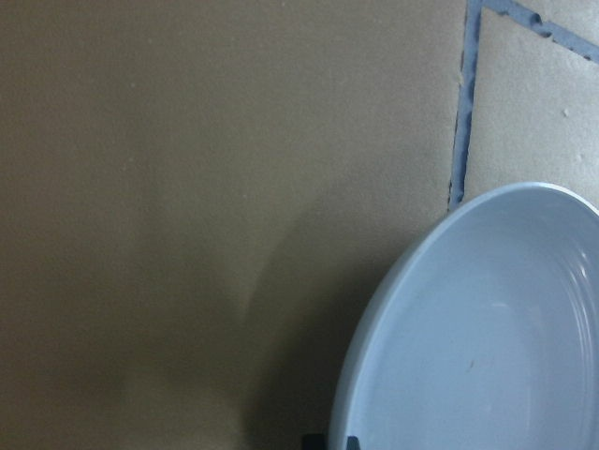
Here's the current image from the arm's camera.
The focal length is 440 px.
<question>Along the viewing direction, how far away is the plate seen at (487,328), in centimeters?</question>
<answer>20.6</answer>
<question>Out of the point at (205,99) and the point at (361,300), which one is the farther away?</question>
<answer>point at (361,300)</answer>
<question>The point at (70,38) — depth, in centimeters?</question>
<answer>12.7</answer>
